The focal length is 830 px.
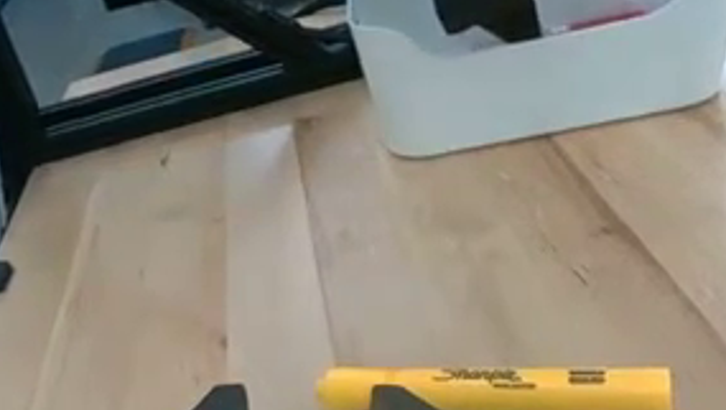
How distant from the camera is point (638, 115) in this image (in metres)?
0.467

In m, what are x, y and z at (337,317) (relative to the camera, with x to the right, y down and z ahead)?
(-0.012, 0.050, 0.367)

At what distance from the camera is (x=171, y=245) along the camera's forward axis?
0.450 meters

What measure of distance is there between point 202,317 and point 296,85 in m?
0.258

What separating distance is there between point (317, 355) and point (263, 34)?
310mm

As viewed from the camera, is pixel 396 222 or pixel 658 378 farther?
pixel 396 222

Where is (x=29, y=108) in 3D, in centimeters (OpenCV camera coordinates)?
(-24.2, -7.1, 57.9)

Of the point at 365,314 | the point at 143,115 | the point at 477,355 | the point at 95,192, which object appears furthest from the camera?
the point at 143,115

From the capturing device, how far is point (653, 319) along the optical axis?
0.330 m

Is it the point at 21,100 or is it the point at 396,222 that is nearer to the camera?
the point at 396,222

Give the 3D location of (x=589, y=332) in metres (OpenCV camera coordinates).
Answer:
(0.085, 0.049, 0.330)

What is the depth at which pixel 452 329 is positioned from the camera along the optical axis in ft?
1.134

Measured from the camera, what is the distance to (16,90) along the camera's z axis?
1.873 feet

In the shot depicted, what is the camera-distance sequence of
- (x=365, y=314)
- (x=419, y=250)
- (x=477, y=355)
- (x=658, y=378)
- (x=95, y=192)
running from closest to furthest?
(x=658, y=378) → (x=477, y=355) → (x=365, y=314) → (x=419, y=250) → (x=95, y=192)

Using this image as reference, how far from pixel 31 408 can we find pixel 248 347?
102 millimetres

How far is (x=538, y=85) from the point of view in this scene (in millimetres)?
453

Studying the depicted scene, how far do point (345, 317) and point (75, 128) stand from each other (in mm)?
324

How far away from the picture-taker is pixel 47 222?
50.8 centimetres

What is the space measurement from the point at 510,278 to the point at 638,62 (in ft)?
0.492

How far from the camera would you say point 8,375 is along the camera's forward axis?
372 millimetres

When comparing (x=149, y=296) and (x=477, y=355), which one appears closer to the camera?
(x=477, y=355)

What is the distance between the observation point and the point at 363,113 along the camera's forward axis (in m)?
0.549

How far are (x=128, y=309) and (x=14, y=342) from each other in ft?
0.204
